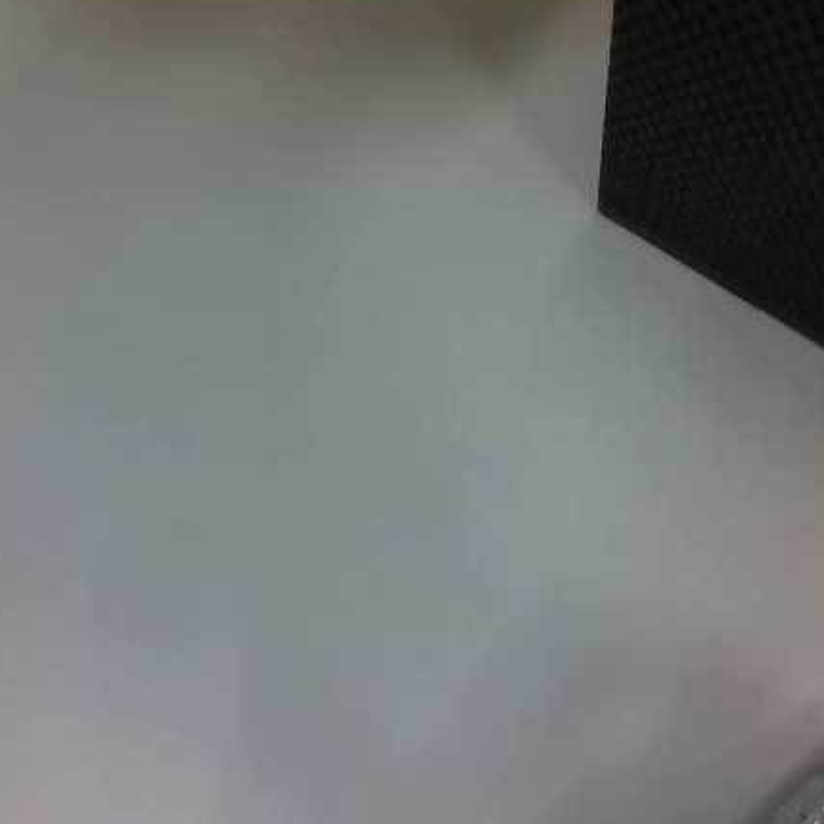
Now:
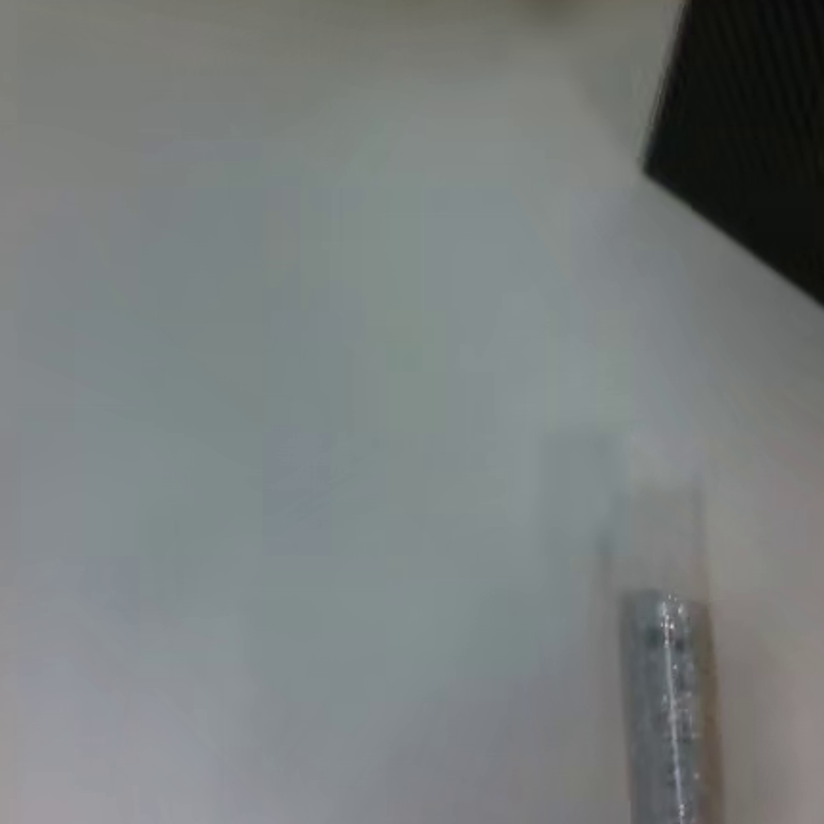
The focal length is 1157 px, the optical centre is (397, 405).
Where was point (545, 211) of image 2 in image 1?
[505, 258]
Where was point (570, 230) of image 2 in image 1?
[530, 274]
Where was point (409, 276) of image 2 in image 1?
[379, 333]
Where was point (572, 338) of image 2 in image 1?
[541, 378]
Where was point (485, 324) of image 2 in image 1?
[457, 373]
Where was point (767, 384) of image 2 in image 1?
[736, 406]
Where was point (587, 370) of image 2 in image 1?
[559, 409]
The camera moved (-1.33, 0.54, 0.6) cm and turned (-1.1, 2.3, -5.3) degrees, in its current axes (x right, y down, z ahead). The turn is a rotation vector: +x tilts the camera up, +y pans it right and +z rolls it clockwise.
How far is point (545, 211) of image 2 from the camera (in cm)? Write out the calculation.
Same point in image 1: (505, 258)
Lens distortion: small
Corrected for the turn = (505, 258) rotated by (1.1, -2.3, 5.3) degrees = (473, 244)
Disparity in x = 473 - 545 = -72 px
Pixels from centre = 473 - 397 = 76 px
Depth = (focal length * move right - pixels from centre * move ahead) / disparity = (1157 * (-1.33) - 76 * 0.6) / (-72) = (-1538.81 - 45.6) / (-72) = -1584.41 / (-72) = 22.0 cm
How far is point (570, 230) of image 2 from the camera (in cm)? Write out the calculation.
Same point in image 1: (530, 274)
Lens distortion: small
Corrected for the turn = (530, 274) rotated by (1.1, -2.3, 5.3) degrees = (496, 263)
Disparity in x = 496 - 570 = -74 px
Pixels from centre = 496 - 397 = 99 px
Depth = (focal length * move right - pixels from centre * move ahead) / disparity = (1157 * (-1.33) - 99 * 0.6) / (-74) = (-1538.81 - 59.4) / (-74) = -1598.21 / (-74) = 21.6 cm
